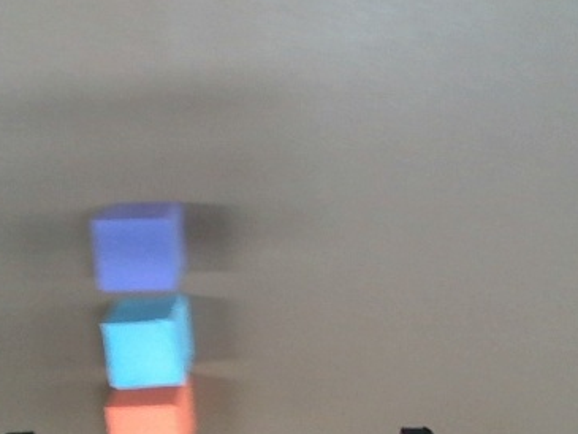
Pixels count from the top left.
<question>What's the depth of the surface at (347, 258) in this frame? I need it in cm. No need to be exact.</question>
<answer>55 centimetres</answer>
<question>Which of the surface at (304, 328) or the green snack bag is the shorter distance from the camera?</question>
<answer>There isn't a green snack bag in this view.</answer>
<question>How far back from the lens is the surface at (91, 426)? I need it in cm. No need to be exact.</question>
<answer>59 centimetres</answer>
